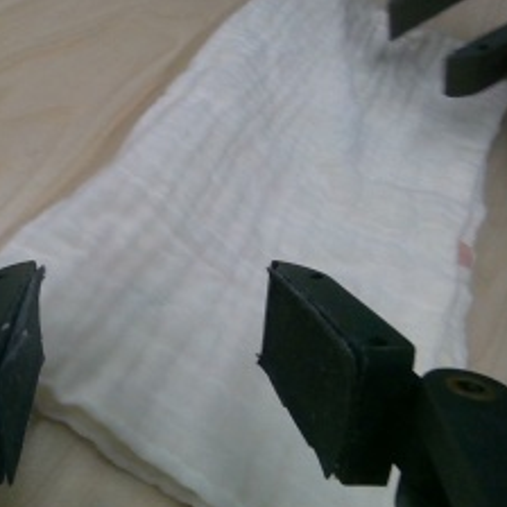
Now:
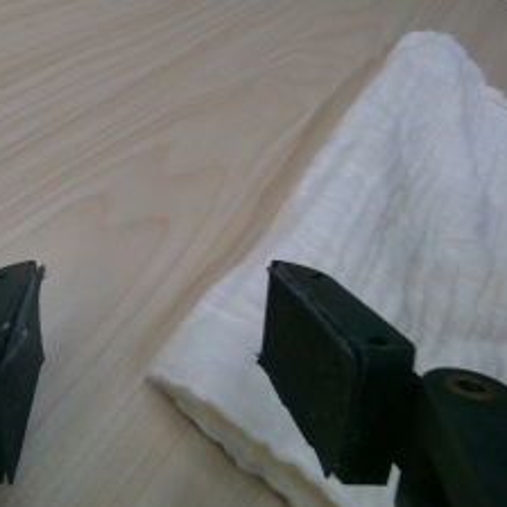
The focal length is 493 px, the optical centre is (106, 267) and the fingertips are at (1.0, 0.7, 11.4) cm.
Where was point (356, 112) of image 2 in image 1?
[218, 37]
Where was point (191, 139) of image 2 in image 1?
[34, 79]
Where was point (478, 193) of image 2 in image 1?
[353, 116]
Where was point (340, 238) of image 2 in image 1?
[175, 166]
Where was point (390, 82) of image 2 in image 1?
[263, 7]
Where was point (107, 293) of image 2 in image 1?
out of view
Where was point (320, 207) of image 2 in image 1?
[155, 135]
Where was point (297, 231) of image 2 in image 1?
[124, 162]
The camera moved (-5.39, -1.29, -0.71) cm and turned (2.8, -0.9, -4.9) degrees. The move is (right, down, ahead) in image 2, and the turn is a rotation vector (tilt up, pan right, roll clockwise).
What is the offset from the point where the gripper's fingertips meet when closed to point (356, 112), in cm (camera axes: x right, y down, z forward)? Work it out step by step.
Same point in image 1: (218, 37)
Lens distortion: small
Corrected for the turn = (218, 37) rotated by (-2.8, 0.9, 4.9) degrees = (242, 75)
Parallax in x = 242 - 356 = -114 px
Pixels from centre = 242 - 106 = 136 px
Depth = (focal length * move right - pixels from centre * move ahead) / parallax = (493 * (-5.39) - 136 * (-0.71)) / (-114) = (-2657.27 - (-96.56)) / (-114) = -2560.71 / (-114) = 22.5 cm
Right of the camera ≈ 11.5 cm
Down from the camera ≈ -7.2 cm
Offset = (right, down, depth) - fingertips = (11.5, -7.2, 22.5) - (1.0, 0.7, 11.4) = (10.5, -7.9, 11.1) cm
Between the fingers? no
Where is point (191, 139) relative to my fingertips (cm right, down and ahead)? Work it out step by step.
Same point in image 1: (34, 79)
Lens distortion: small
Corrected for the turn = (34, 79) rotated by (-2.8, 0.9, 4.9) degrees = (58, 101)
Parallax in x = 58 - 191 = -133 px
Pixels from centre = 58 - 106 = -48 px
Depth = (focal length * move right - pixels from centre * move ahead) / parallax = (493 * (-5.39) - (-48) * (-0.71)) / (-133) = (-2657.27 - 34.08) / (-133) = -2691.35 / (-133) = 20.2 cm
Right of the camera = (x - centre x) * depth / focal length = (191 - 106) * 20.2 / 493 = 3.5 cm
Down from the camera = (y - centre y) * depth / focal length = (139 - 267) * 20.2 / 493 = -5.2 cm
Offset = (right, down, depth) - fingertips = (3.5, -5.2, 20.2) - (1.0, 0.7, 11.4) = (2.5, -5.9, 8.8) cm
Between the fingers? no
